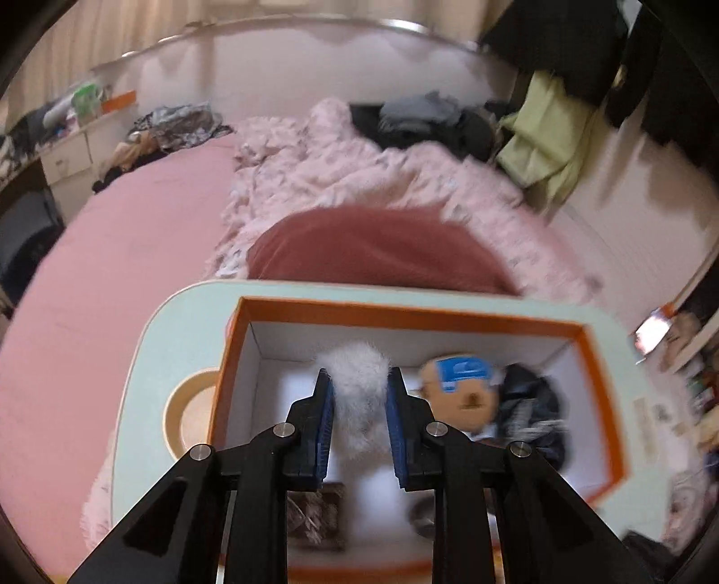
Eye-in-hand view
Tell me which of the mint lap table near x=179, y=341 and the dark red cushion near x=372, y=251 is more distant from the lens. The dark red cushion
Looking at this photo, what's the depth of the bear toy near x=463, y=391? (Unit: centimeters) 15.4 centimeters
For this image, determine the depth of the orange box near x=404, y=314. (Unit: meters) 0.148 meters
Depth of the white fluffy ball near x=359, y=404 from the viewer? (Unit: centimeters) 10.9 centimeters
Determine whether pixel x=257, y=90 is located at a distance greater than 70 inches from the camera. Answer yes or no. No
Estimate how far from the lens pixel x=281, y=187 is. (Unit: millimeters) 545 millimeters
